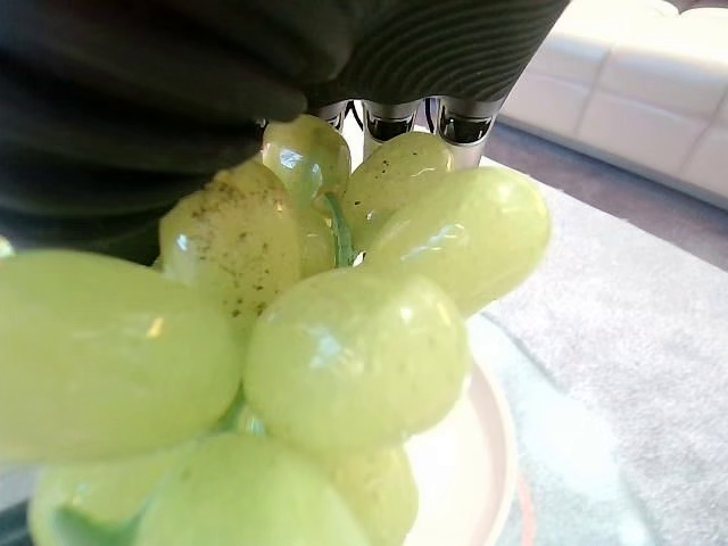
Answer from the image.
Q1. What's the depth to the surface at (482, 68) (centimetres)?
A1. 7.5 cm from the camera.

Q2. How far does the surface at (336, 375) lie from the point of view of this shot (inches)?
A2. 1.8 in from the camera.

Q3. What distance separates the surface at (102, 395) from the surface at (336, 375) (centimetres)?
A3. Estimated: 2.7 cm.

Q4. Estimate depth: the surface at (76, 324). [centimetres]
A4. The camera is 4.1 cm from the surface at (76, 324).

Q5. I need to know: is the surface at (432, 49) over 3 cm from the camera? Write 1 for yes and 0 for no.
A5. 1

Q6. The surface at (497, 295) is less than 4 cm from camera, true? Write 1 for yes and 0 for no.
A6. 0

